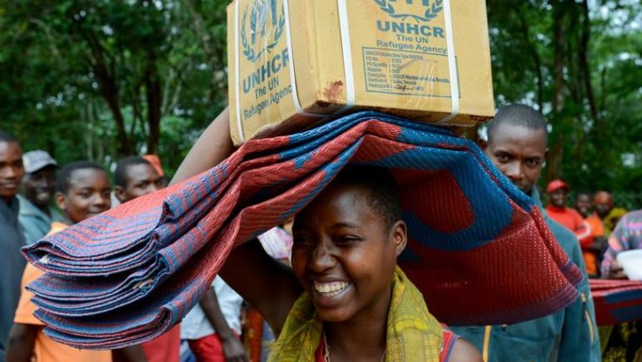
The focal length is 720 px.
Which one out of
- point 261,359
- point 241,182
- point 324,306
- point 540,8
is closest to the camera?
point 241,182

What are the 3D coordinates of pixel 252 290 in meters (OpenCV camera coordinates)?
(-0.20, 0.31, 2.06)

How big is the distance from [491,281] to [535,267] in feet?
0.51

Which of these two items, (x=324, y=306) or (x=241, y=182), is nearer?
(x=241, y=182)

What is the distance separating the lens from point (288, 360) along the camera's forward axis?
6.17 feet

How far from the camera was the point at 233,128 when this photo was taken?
191 centimetres

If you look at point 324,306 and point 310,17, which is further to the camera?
point 324,306

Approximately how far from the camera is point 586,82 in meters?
15.3

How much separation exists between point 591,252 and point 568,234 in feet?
20.6

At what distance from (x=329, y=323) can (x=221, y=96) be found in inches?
363

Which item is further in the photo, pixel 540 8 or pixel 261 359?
pixel 540 8

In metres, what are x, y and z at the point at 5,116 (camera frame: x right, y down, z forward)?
(-5.99, -1.22, 13.77)

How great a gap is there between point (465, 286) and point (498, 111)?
106cm

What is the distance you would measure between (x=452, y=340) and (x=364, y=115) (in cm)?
69

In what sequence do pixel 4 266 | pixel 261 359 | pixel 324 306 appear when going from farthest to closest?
pixel 261 359 → pixel 4 266 → pixel 324 306

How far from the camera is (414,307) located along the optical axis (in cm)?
189

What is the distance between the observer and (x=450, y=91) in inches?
64.2

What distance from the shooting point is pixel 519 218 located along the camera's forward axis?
74.6 inches

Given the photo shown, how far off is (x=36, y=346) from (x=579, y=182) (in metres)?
12.4

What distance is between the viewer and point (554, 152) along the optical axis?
11.7m

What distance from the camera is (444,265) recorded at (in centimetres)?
218

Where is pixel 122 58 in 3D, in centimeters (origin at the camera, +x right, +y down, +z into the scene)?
(-356, -220, 1294)

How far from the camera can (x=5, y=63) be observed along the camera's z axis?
12.3m
